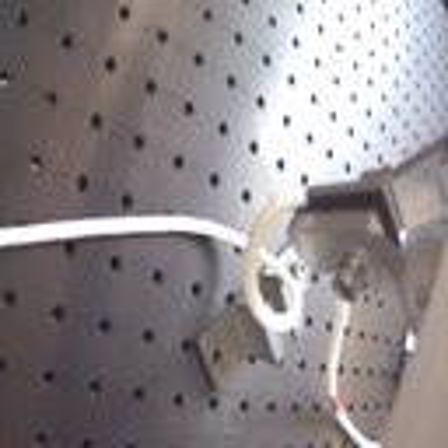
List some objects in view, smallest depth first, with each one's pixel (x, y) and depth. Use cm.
1. white cable: [92, 225], 16.3 cm
2. metal bracket: [236, 337], 21.6 cm

